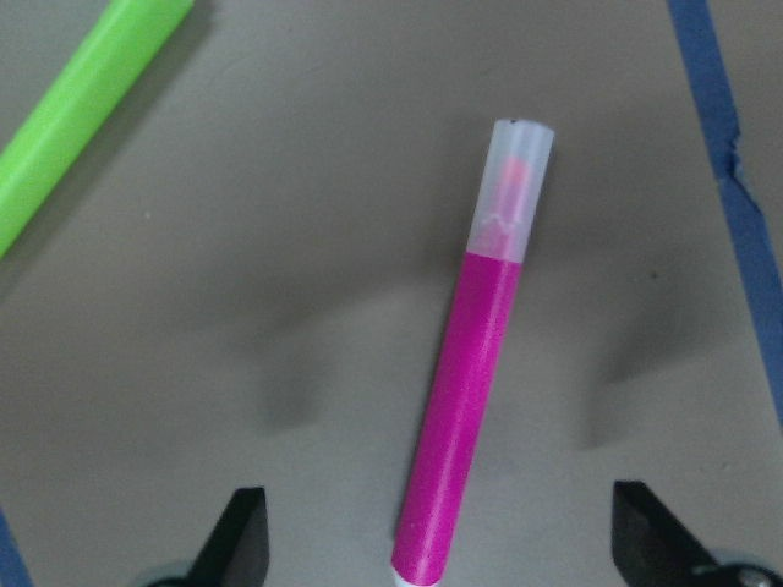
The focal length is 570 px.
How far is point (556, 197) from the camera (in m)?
0.155
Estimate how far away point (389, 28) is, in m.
0.152
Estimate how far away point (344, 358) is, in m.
0.163
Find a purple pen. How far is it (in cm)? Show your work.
Location: (520, 146)
Edges: (442, 348), (495, 361)
Size in the image = √((495 - 442)² + (361 - 348)²) = 55 px
Physical size ≈ 1.5 cm
Depth = focal length · physical size / size in the image = 570 · 1.5 / 55 = 15.5 cm
